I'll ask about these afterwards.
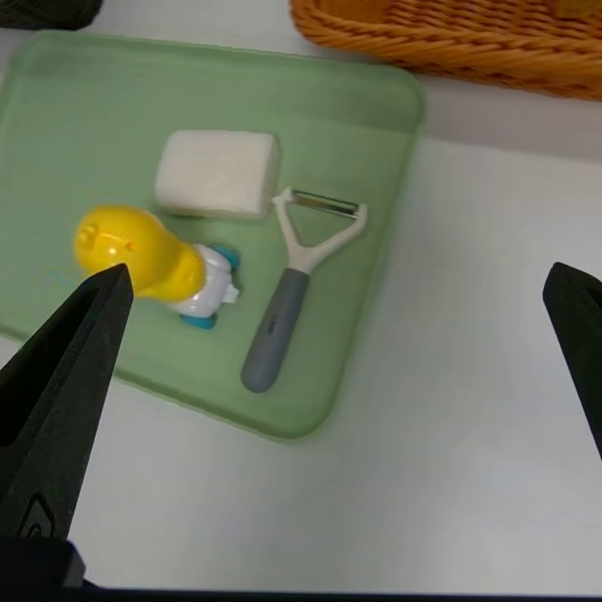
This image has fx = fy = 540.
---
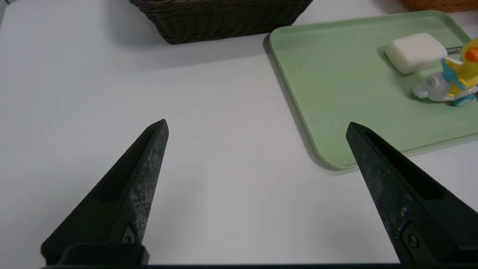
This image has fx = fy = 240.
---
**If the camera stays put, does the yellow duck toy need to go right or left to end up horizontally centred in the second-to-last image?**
right

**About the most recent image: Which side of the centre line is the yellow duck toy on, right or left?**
right

